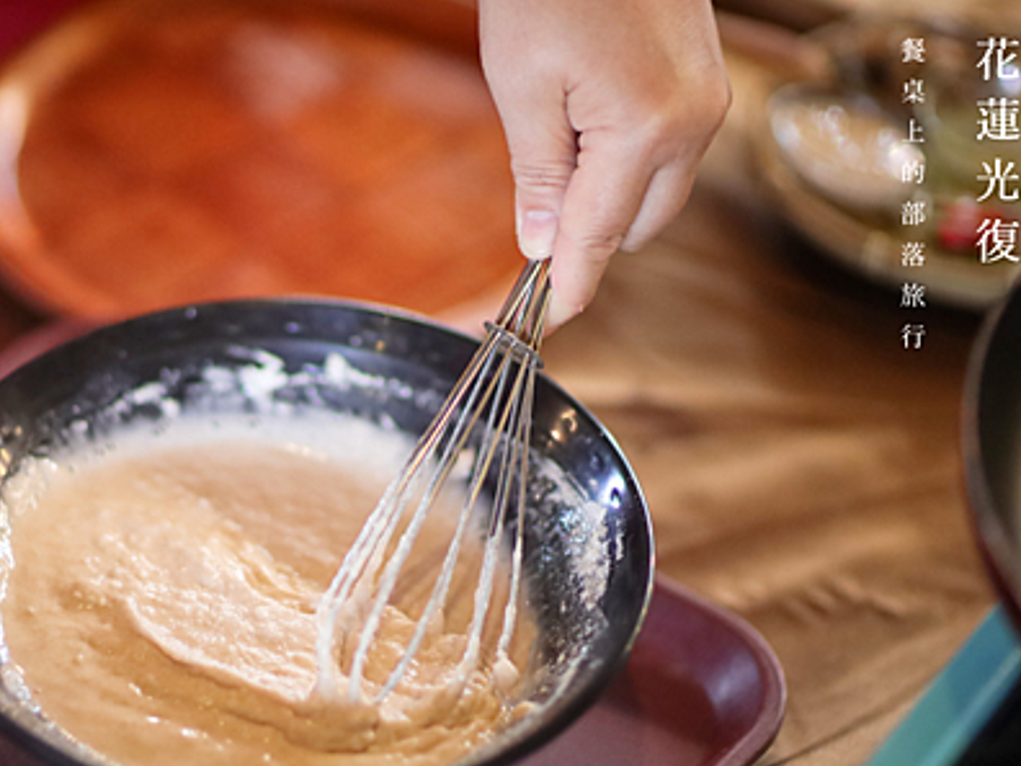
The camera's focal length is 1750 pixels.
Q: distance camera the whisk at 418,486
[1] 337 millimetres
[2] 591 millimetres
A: 2
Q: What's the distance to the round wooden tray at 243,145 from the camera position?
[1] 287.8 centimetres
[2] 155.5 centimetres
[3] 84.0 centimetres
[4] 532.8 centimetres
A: 3
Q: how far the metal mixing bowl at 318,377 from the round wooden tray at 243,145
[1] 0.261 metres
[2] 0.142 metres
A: 1
